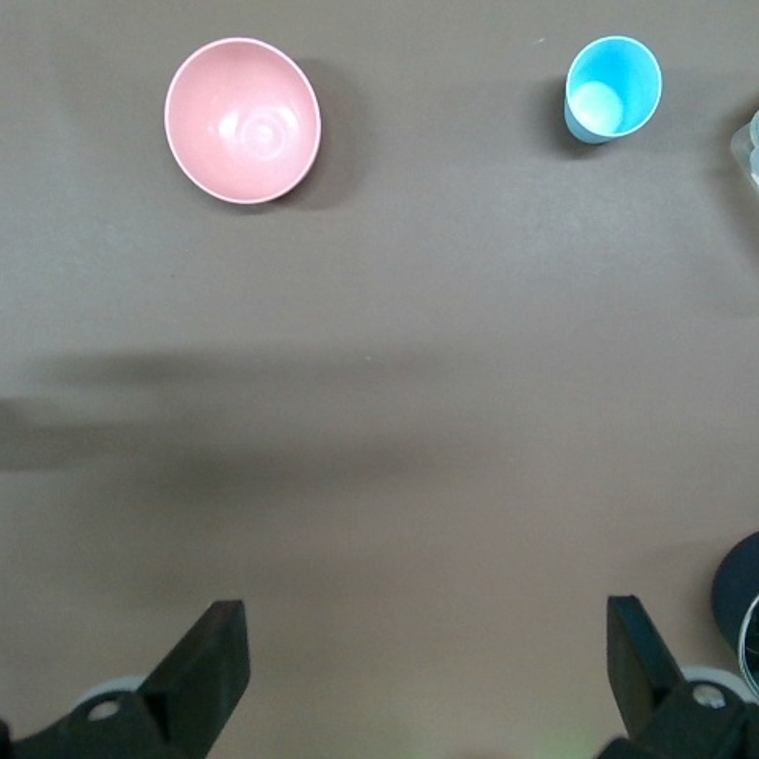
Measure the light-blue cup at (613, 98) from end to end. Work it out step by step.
Physical size ≈ 9.0 cm
Opposite edges: (613, 37), (613, 138)
Apparent size = 138 − 37 = 101 px
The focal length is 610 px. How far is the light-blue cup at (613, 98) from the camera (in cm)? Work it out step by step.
Depth = focal length × physical size / apparent size = 610 × 9.0 / 101 = 54.4 cm
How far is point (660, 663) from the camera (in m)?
0.12
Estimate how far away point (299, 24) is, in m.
0.55
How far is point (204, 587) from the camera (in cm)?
65.7
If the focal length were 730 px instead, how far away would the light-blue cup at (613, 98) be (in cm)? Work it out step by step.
Depth = focal length × physical size / apparent size = 730 × 9.0 / 101 = 65.0 cm
